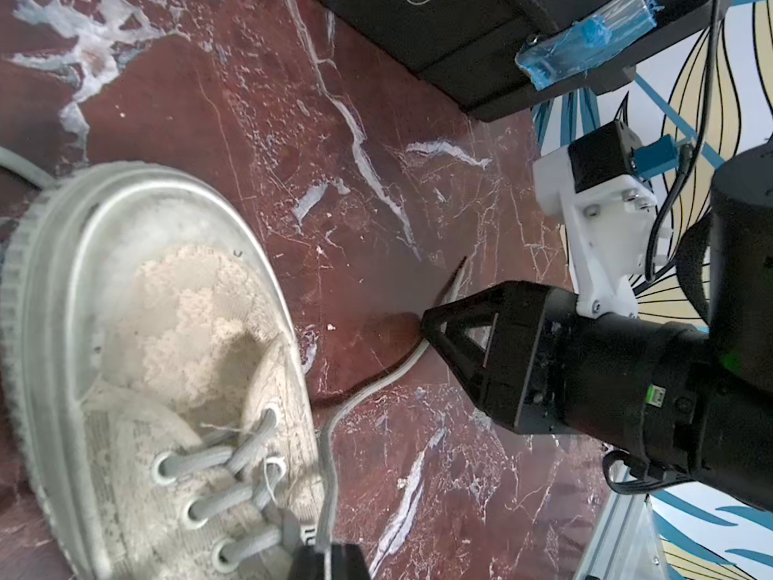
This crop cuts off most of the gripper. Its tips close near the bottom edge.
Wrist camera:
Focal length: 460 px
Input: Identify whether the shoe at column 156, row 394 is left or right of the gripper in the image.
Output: left
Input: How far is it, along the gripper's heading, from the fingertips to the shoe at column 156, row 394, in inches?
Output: 2.2
